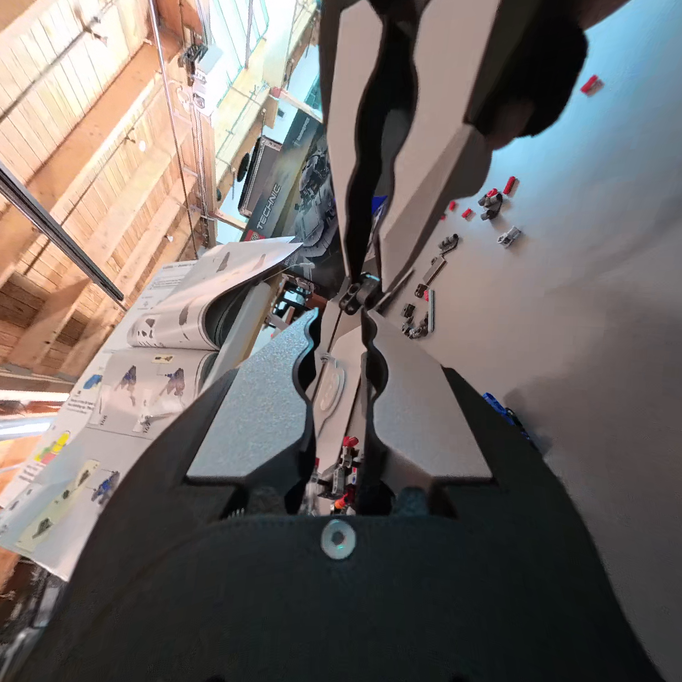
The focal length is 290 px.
- pixel (87,50) distance to camera: 9.6 feet
- pixel (4,297) distance to camera: 10.2 feet
- pixel (33,366) distance to camera: 11.8 feet
- pixel (155,60) distance to camera: 11.7 feet
- pixel (101,387) distance to camera: 1.3 feet
- pixel (396,481) distance to camera: 0.2 feet
- depth to pixel (71,504): 1.0 feet
